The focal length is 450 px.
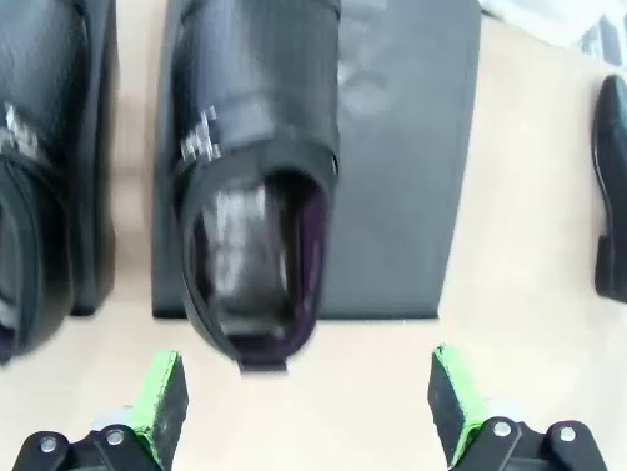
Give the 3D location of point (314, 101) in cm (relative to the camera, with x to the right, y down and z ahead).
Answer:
(0.1, -6.2, 20.3)

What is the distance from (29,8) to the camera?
7.23 inches

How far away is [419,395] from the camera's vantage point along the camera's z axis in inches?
15.86

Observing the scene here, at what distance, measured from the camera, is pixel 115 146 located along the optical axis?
333 mm

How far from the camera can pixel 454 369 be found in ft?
0.391

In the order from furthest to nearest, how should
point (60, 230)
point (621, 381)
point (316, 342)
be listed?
point (621, 381)
point (316, 342)
point (60, 230)

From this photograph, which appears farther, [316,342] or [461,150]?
[316,342]

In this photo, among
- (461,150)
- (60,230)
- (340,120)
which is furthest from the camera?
(461,150)

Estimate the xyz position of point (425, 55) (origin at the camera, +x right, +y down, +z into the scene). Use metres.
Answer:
(0.076, -0.121, 0.283)

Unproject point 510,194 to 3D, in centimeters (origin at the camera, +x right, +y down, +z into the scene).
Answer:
(19.8, -4.1, 42.5)

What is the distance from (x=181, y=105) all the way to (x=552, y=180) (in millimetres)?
395

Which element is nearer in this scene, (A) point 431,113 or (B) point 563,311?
(A) point 431,113

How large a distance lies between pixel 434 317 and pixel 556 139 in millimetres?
265

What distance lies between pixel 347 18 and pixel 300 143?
0.129 meters

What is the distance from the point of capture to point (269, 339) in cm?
24.6

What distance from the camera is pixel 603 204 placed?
46.4cm

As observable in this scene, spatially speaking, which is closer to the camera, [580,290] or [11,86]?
[11,86]

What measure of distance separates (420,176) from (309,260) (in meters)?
0.118

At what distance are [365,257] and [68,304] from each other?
0.646ft

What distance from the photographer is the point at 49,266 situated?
0.666ft

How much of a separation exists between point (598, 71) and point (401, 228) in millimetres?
392

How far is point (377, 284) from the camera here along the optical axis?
1.050 feet

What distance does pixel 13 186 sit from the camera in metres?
0.173
